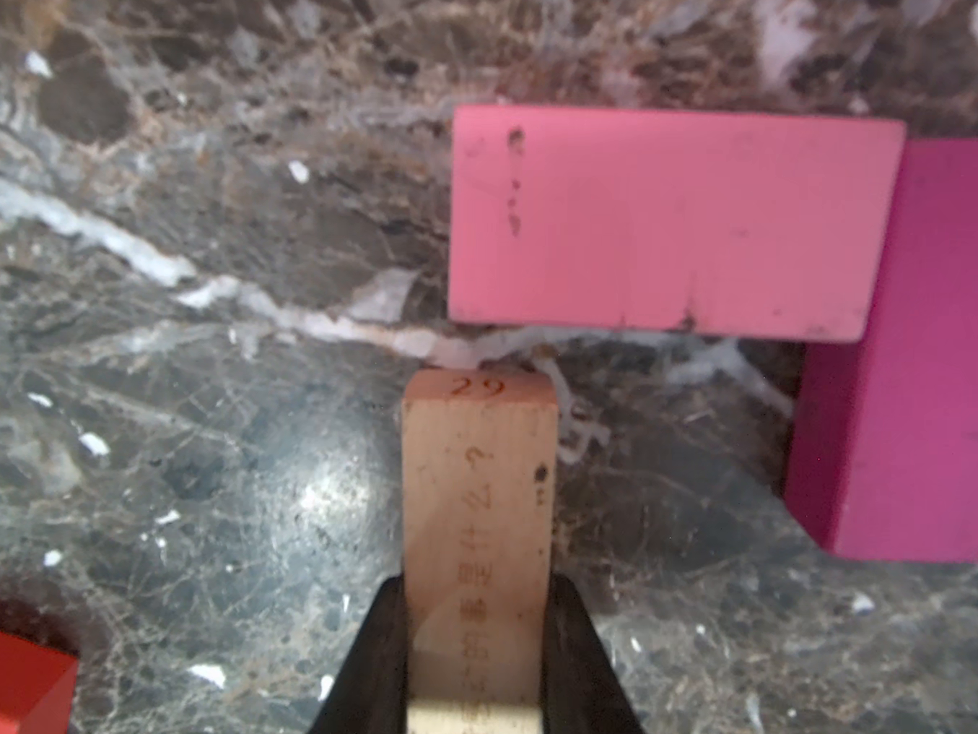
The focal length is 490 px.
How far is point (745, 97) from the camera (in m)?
0.08
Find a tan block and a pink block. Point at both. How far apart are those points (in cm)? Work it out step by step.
Tan block: pixel (481, 477), depth ≈ 7.8 cm
Pink block: pixel (666, 223), depth ≈ 6.8 cm
Offset in the image plane ≈ 4.4 cm
Depth offset = 7.8 − 6.8 = 1.0 cm
Distance = √(offset in the image plane² + depth offset²) = √(4.4² + 1.0²) = 4.5 cm
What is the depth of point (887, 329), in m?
0.07
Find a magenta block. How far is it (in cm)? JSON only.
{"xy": [967, 355], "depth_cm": 7.0}
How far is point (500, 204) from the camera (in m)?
0.07
